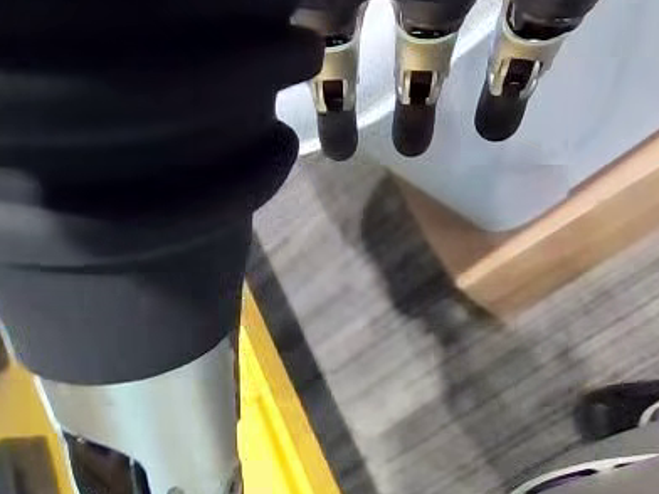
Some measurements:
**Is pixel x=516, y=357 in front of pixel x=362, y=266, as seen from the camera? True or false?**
true

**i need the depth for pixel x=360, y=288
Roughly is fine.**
roughly 69 centimetres

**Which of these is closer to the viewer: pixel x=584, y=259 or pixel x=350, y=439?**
pixel x=584, y=259

